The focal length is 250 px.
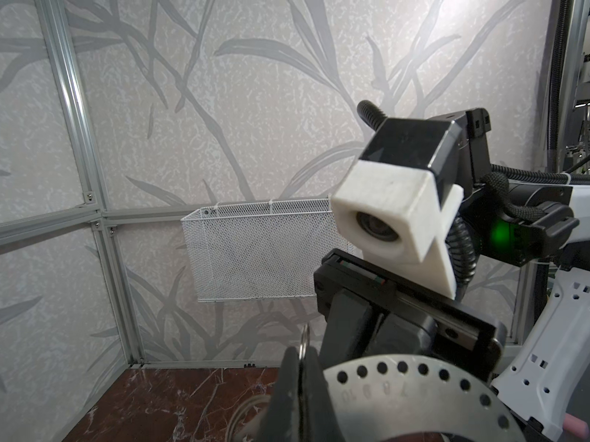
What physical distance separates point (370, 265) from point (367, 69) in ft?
1.660

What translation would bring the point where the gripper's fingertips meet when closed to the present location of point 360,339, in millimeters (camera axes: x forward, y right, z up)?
(31, 31, -6)

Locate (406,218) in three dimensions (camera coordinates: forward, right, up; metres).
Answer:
(0.075, 0.034, 0.001)

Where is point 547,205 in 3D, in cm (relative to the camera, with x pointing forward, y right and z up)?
(19.0, 20.0, 1.1)

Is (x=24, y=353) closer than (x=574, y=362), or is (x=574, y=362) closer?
(x=574, y=362)

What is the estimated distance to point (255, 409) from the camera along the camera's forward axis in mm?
507

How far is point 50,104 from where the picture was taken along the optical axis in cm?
53.5

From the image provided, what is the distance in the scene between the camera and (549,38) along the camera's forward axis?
1.572ft

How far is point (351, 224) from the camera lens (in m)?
0.098

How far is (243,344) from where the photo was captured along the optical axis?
69.6 centimetres

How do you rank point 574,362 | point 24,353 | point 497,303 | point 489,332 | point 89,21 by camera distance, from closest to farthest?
point 489,332 < point 574,362 < point 24,353 < point 89,21 < point 497,303

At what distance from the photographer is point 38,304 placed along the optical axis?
19.72 inches

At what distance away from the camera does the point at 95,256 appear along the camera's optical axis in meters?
0.624

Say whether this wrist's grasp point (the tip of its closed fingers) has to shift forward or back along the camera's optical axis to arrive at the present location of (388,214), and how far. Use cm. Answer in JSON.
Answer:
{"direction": "back", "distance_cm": 1.7}

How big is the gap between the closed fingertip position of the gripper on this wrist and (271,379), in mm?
565

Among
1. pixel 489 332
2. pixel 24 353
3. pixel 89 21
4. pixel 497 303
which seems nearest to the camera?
pixel 489 332

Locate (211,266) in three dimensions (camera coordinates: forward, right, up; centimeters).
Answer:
(58.1, -19.1, -9.9)

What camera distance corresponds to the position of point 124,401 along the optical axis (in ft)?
1.819

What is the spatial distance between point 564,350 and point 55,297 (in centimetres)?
86.3

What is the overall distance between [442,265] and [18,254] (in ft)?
2.240

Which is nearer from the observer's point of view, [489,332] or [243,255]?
[489,332]

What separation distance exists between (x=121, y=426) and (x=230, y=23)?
80.0cm

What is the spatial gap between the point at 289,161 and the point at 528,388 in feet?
1.715

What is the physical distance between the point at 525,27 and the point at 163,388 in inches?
41.55

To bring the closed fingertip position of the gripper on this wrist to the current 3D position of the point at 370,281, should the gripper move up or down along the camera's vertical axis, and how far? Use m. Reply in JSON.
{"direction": "up", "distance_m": 0.018}

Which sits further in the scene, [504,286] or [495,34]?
[504,286]

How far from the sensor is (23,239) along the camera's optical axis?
1.572 feet
